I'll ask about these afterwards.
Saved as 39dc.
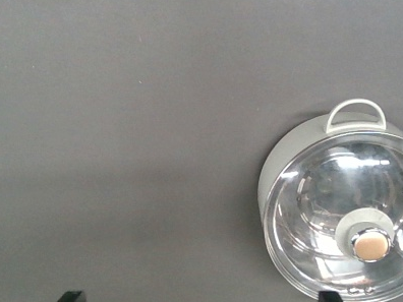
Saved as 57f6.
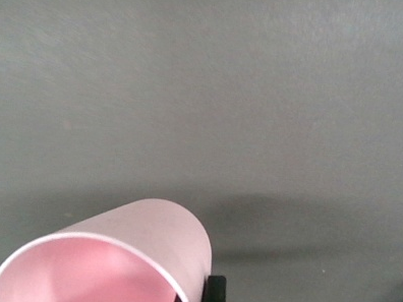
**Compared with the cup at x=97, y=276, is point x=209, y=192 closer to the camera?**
No.

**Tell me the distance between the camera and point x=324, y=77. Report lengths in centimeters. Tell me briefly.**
Close to 24.8 cm.

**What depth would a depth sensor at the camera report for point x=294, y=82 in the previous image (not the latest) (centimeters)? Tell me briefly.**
Approximately 57.7 cm.

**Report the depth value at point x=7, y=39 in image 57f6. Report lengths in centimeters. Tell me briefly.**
Approximately 26.5 cm.

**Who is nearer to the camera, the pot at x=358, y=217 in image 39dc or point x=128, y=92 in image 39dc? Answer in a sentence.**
The pot at x=358, y=217 in image 39dc is closer.

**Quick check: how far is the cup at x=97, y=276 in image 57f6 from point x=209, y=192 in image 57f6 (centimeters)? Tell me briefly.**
Best guess: 9.6 cm.

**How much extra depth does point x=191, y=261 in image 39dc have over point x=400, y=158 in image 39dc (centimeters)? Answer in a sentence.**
That's about 16.9 cm.

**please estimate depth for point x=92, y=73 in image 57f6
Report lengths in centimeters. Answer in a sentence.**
The camera is 26.2 cm from point x=92, y=73 in image 57f6.

